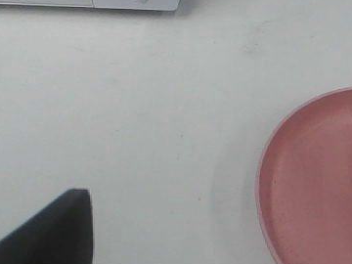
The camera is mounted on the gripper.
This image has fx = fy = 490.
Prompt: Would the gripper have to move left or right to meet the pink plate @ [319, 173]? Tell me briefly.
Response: With the gripper as reference, the pink plate @ [319, 173] sits to the right.

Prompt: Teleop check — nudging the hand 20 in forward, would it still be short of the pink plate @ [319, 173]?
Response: no

